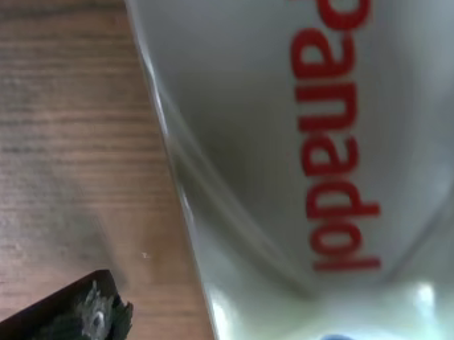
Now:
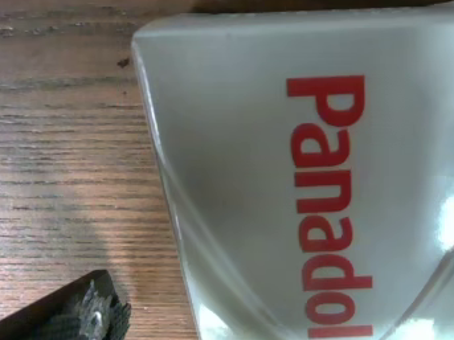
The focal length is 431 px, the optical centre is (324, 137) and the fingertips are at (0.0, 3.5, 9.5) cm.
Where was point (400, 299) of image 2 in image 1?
[409, 229]
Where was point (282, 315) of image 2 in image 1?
[286, 249]
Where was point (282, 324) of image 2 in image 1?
[286, 259]
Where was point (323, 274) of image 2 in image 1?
[328, 200]
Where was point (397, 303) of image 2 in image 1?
[406, 234]
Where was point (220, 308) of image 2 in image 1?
[220, 245]
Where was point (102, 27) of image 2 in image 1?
out of view
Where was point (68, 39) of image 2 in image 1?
out of view
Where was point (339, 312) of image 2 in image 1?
[345, 243]
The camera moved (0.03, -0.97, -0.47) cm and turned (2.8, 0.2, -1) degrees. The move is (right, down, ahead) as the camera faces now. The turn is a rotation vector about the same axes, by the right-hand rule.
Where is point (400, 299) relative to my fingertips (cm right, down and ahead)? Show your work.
In image 1: (409, 229)
Lens distortion: small
With the camera's turn undone = (409, 229) rotated by (-2.8, -0.2, 1) degrees = (407, 253)
Disparity in y = 253 - 299 = -46 px
Pixels from centre = 253 - 137 = 116 px
Depth = (focal length * move down - pixels from centre * move ahead) / disparity = (431 * (-0.97) - 116 * (-0.47)) / (-46) = (-418.07 - (-54.52)) / (-46) = -363.55 / (-46) = 7.9 cm
Right of the camera = (x - centre x) * depth / focal length = (400 - 324) * 7.9 / 431 = 1.4 cm
Down from the camera = (y - centre y) * depth / focal length = (299 - 137) * 7.9 / 431 = 3.0 cm
From the fingertips = (right, down, depth) - fingertips = (1.4, 3.0, 7.9) - (0.0, 3.5, 9.5) = (1.4, -0.5, -1.6) cm
Is that point where the fingertips would close? maybe
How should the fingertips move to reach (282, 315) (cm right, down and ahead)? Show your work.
In image 1: (286, 249)
Lens distortion: small
With the camera's turn undone = (286, 249) rotated by (-2.8, -0.2, 1) degrees = (282, 271)
Disparity in y = 271 - 315 = -44 px
Pixels from centre = 271 - 137 = 134 px
Depth = (focal length * move down - pixels from centre * move ahead) / disparity = (431 * (-0.97) - 134 * (-0.47)) / (-44) = (-418.07 - (-62.98)) / (-44) = -355.09 / (-44) = 8.1 cm
Right of the camera = (x - centre x) * depth / focal length = (282 - 324) * 8.1 / 431 = -0.8 cm
Down from the camera = (y - centre y) * depth / focal length = (315 - 137) * 8.1 / 431 = 3.3 cm
From the fingertips = (right, down, depth) - fingertips = (-0.8, 3.3, 8.1) - (0.0, 3.5, 9.5) = (-0.8, -0.2, -1.4) cm
Is that point where the fingertips would close? yes
